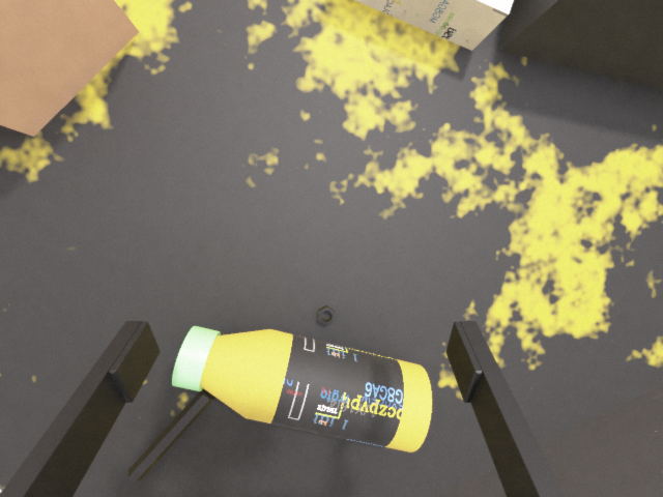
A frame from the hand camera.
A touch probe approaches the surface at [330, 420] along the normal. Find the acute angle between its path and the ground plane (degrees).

74 deg

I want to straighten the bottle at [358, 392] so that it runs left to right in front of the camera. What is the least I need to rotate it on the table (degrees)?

16 deg

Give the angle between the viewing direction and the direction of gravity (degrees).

7 deg

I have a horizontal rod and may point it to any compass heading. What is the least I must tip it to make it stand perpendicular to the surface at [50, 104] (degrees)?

0 deg

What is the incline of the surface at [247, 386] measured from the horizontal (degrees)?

21 deg

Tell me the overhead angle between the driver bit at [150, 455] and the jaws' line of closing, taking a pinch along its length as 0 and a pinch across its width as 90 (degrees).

48 deg

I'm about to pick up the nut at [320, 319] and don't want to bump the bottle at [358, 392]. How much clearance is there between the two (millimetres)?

10 mm

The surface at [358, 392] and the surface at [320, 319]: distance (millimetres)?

48 mm

